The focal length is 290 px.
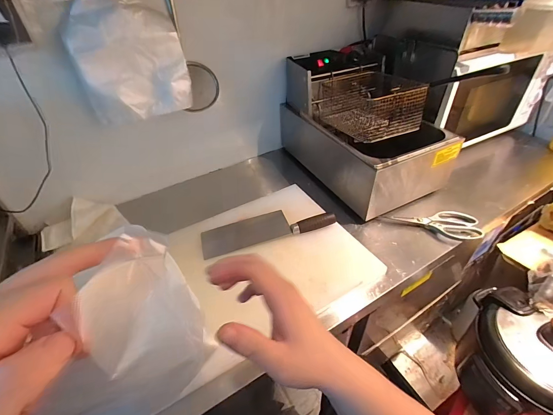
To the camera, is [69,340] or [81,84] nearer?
[69,340]

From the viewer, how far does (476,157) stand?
39.99 inches

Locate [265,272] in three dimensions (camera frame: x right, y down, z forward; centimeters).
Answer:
(-1.1, 6.3, 27.6)

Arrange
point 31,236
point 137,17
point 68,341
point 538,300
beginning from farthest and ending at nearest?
point 31,236 > point 538,300 > point 137,17 > point 68,341

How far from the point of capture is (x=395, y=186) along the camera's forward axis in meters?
0.688

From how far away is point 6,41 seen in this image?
0.487 m

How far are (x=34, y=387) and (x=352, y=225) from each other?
24.91 inches

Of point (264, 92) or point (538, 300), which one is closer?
point (538, 300)

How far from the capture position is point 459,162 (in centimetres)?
104.8

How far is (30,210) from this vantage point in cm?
68.7

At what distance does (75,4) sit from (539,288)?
43.37 inches

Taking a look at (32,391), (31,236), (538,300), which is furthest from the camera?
(31,236)

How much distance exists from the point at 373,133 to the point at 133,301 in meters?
0.616

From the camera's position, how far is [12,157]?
0.601 m

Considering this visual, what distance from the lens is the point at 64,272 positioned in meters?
0.179

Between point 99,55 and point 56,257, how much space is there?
51.8cm

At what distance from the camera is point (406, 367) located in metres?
1.002

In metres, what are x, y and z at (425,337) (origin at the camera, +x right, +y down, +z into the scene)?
(0.568, 0.493, 1.084)

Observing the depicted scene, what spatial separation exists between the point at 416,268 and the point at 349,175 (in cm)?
25.3

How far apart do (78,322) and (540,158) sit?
1207 mm

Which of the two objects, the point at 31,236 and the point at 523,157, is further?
the point at 523,157

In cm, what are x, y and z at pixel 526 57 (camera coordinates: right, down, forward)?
(65.7, -39.6, 75.0)

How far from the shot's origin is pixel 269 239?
638 millimetres
